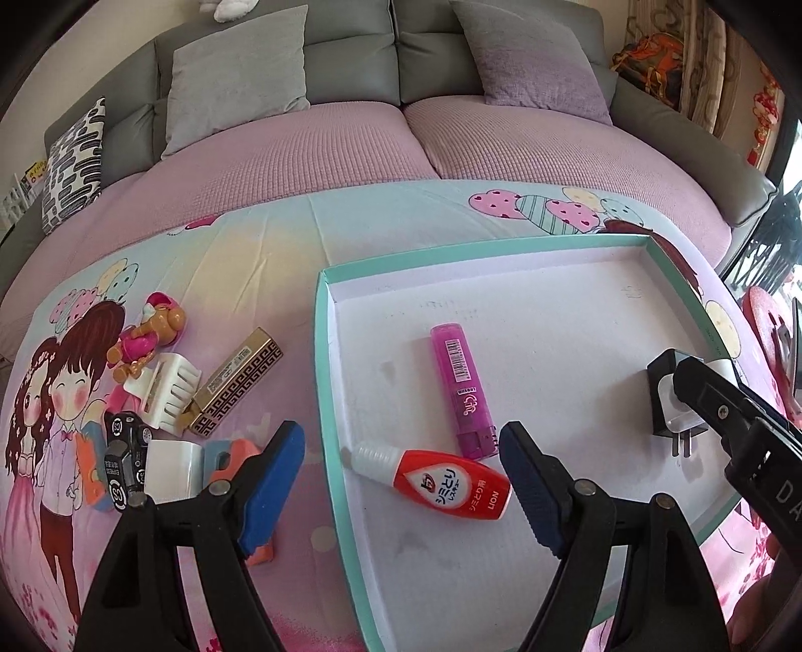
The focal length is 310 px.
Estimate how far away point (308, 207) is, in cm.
28.0
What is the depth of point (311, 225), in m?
0.26
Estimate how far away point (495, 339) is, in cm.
18.8
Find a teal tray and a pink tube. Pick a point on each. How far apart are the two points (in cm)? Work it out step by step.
Teal tray: pixel (326, 381), depth ~ 15.1 cm
Pink tube: pixel (460, 390), depth ~ 15.9 cm
Difference in the image plane ~ 6.9 cm
Depth difference = 15.9 - 15.1 = 0.8 cm
Straight-line distance = sqrt(difference in the image plane**2 + depth difference**2) = sqrt(6.9**2 + 0.8**2) = 6.9 cm
